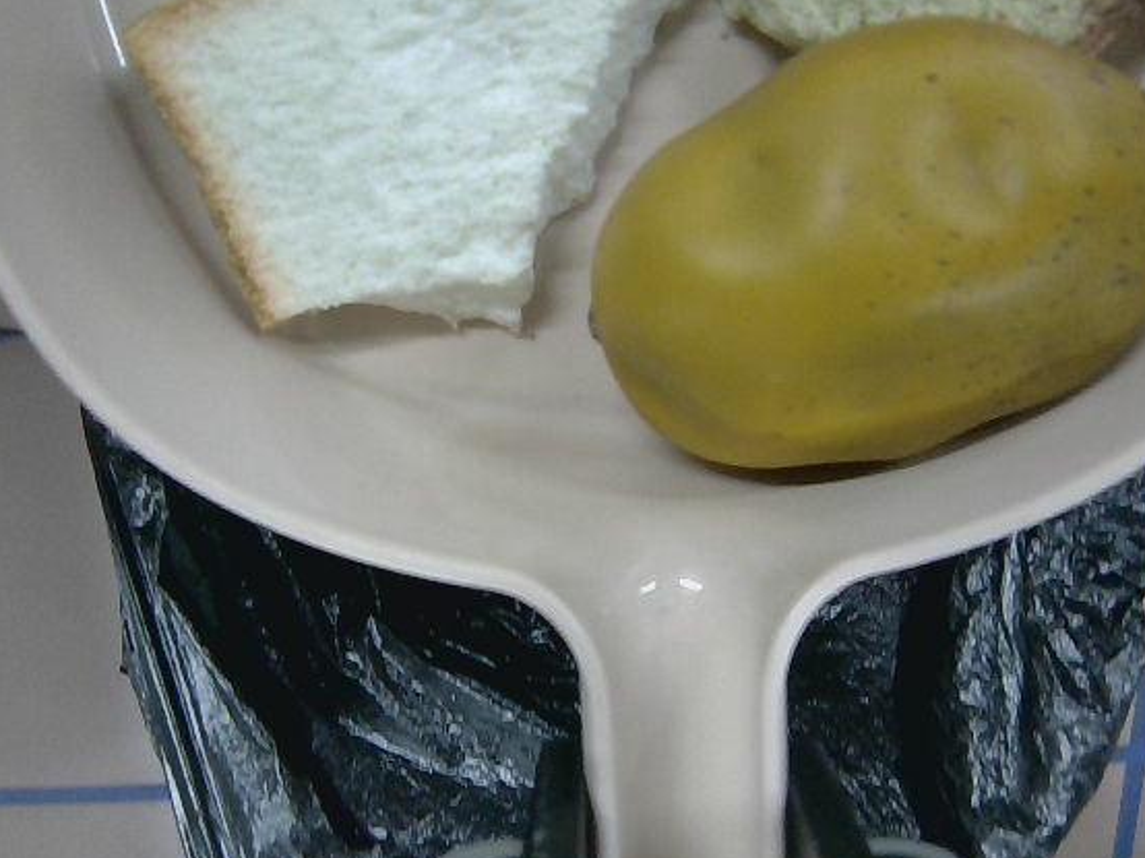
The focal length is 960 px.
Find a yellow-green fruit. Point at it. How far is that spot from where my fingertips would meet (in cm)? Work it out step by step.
Where the fingertips would meet: pixel (680, 803), depth: about 16.0 cm
Yellow-green fruit: pixel (910, 240), depth: about 14.1 cm
Forward = object depth - fingertip depth = 14.1 - 16.0 = -1.9 cm
Right of the fingertips: about 3.2 cm
Down from the fingertips: about -8.9 cm
Straight-line distance = sqrt(forward^2 + right^2 + down^2) = sqrt((-1.9)^2 + 3.2^2 + (-8.9)^2) = 9.6 cm
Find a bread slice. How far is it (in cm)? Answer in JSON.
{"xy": [387, 125], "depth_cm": 18.8}
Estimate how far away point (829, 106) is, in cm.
14.8
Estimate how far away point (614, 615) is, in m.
0.151
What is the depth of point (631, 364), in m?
0.177
